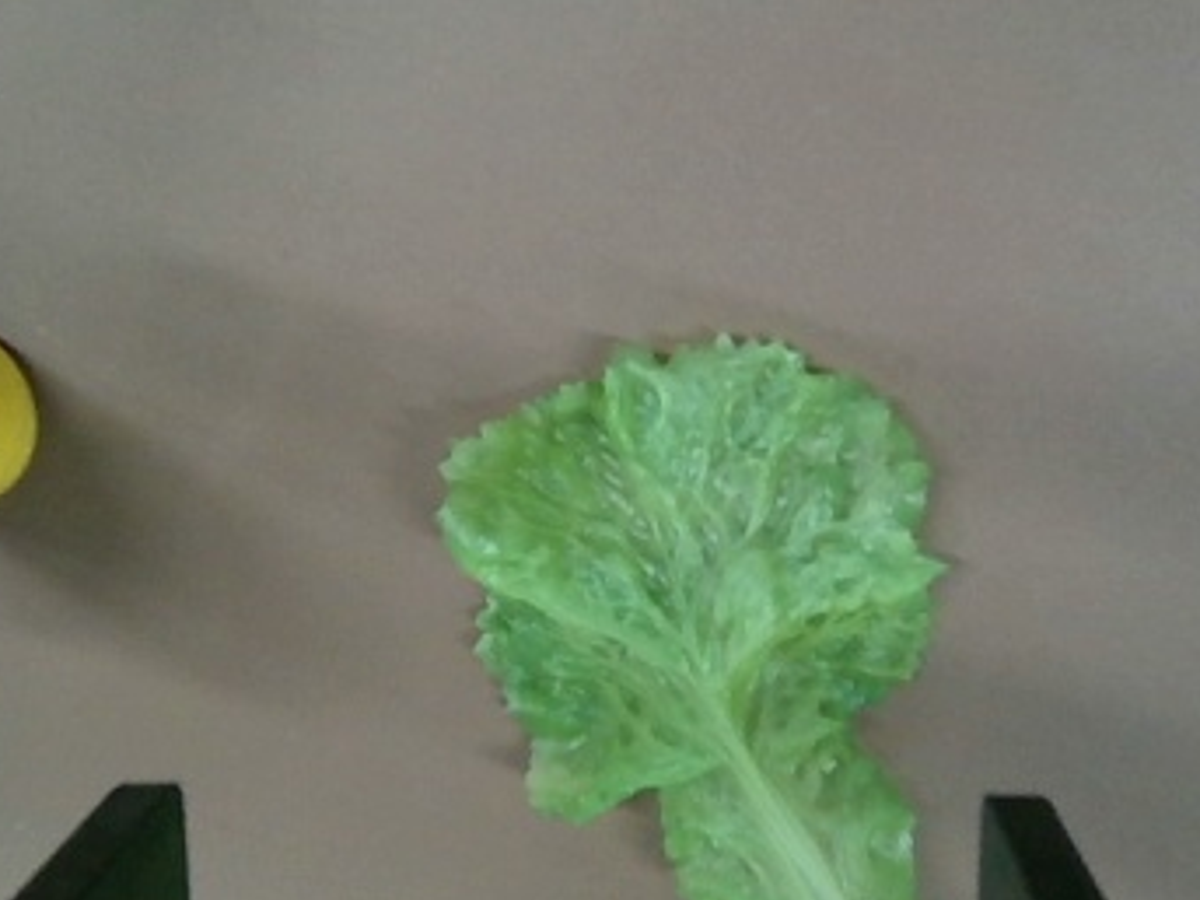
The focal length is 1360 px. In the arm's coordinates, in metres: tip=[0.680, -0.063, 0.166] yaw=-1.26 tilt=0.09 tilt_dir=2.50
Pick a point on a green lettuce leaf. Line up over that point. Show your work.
Green lettuce leaf: pixel (687, 527)
Spot straight below the gripper: (679, 483)
Offset right in the image ≈ 0.002 m
Offset up in the image ≈ -0.010 m
Image right, in the arm's axes = (cos(yaw), sin(yaw)) = (cos(-1.26), sin(-1.26)) = (0.306, -0.952)
Image up, in the arm's axes = (-sin(yaw), cos(yaw)) = (0.952, 0.306)
Move = offset right × image right + offset up × image up = 0.002 × (0.306, -0.952) + (-0.010) × (0.952, 0.306) = (-0.009, -0.005) m
Goal = tip + move = (0.680, -0.063) + (-0.009, -0.005) = (0.671, -0.068) m
Distance to move = √((-0.009)² + (-0.005)²) = 0.010 m
Lined up before moving (within 0.02 m)? 0.010 < 0.02, so yes
